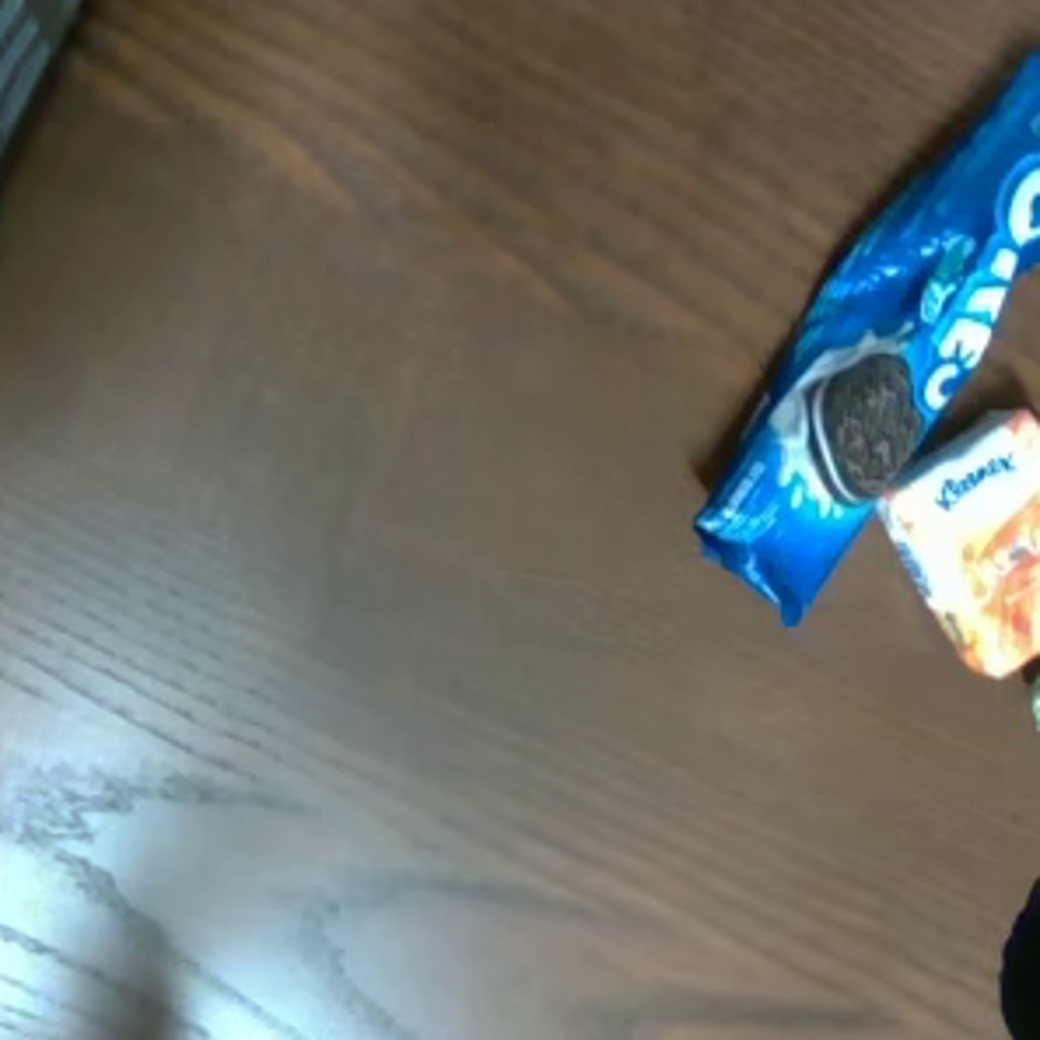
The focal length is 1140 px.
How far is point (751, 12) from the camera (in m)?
0.363
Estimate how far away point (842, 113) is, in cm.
37.0
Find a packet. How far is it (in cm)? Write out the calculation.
Pixel: (1024, 190)
Endpoints: (837, 270), (965, 374)
Apparent size = sqrt((965 - 837)^2 + (374 - 270)^2) = 165 px
Physical size ≈ 5.2 cm
Distance = focal length * physical size / apparent size = 1140 * 5.2 / 165 = 35.9 cm
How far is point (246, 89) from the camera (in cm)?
34.9
